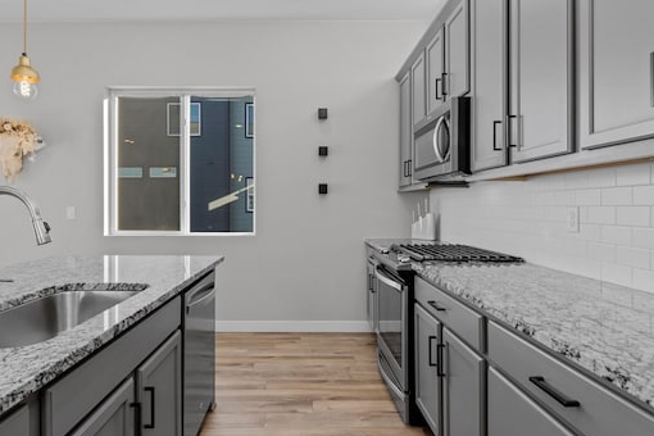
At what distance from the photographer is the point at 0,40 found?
416 centimetres

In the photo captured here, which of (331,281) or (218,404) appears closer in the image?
(218,404)

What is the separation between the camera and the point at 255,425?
2.54 m

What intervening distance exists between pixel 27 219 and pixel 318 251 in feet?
9.23

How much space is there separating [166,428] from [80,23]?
3.97 metres

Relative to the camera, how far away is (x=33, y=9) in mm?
3906

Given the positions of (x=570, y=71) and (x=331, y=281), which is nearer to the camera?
(x=570, y=71)

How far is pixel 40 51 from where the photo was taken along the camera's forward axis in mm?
4156

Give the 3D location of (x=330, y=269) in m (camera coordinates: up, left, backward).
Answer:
(-0.48, -0.02, -4.35)

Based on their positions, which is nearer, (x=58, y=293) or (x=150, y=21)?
(x=58, y=293)

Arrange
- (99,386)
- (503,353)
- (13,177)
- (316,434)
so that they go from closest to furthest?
1. (99,386)
2. (503,353)
3. (316,434)
4. (13,177)

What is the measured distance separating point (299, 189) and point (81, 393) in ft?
10.9

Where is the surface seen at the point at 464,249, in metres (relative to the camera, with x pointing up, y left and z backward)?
(-0.20, -0.87, -3.00)

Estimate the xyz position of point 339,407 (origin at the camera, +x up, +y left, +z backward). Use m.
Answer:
(-1.12, -0.07, -2.78)

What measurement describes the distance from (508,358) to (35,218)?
4.86 feet

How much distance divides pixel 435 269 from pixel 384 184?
222 centimetres

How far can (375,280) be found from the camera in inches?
147

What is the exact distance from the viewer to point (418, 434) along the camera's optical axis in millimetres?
2490

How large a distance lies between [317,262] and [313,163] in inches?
36.5

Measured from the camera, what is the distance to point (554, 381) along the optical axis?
1174 millimetres

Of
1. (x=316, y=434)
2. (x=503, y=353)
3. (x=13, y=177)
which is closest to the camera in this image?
(x=503, y=353)

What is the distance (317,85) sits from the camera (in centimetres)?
429

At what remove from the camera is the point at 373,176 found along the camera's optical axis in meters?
4.35
